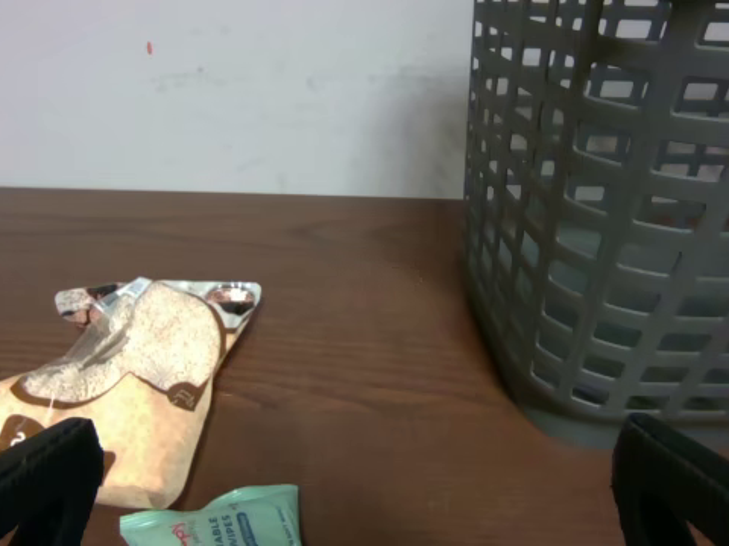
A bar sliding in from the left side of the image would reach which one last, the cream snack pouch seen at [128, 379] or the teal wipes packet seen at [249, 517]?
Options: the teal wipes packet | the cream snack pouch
the teal wipes packet
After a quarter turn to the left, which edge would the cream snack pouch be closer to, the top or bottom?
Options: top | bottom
bottom
